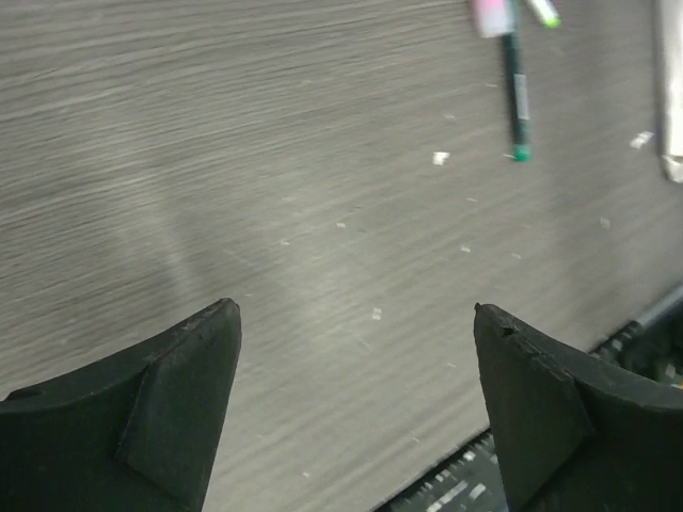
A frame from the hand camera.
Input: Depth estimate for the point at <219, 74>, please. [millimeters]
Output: about 224 millimeters
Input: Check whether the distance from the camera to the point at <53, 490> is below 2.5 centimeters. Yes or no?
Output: no
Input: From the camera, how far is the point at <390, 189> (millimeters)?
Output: about 274 millimeters
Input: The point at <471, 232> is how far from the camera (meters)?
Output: about 0.305 meters
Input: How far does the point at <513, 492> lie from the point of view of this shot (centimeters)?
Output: about 10.5 centimeters
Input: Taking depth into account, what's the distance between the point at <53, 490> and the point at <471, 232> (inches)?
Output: about 10.9 inches
